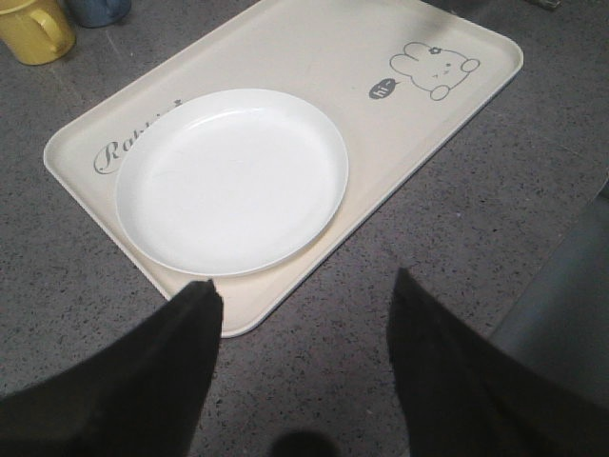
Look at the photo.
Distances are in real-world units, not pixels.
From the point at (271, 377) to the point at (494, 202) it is 20 centimeters.
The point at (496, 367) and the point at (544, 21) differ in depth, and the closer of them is the point at (496, 367).
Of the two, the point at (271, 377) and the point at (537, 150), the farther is the point at (537, 150).
